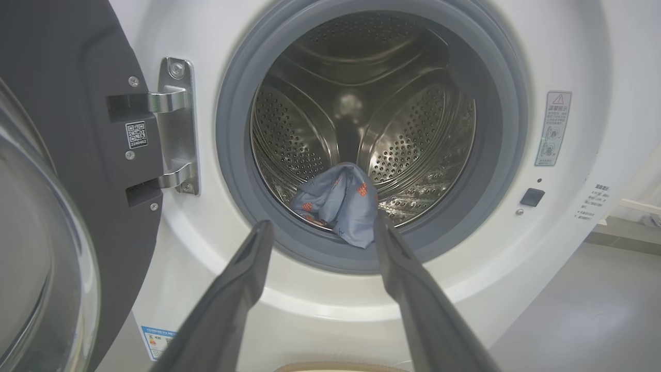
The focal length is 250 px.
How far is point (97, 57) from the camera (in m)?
0.146
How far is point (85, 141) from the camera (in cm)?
15.4
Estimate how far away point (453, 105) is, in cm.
55.9
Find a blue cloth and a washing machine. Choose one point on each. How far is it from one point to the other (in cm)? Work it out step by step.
Blue cloth: at (333, 200), depth: about 39.7 cm
Washing machine: at (196, 101), depth: about 23.2 cm
Gap in the image plane: about 16.8 cm
Depth gap = 39.7 - 23.2 = 16.5 cm
Total distance = sqrt(gap in the image plane^2 + depth gap^2) = sqrt(16.8^2 + 16.5^2) = 23.5 cm
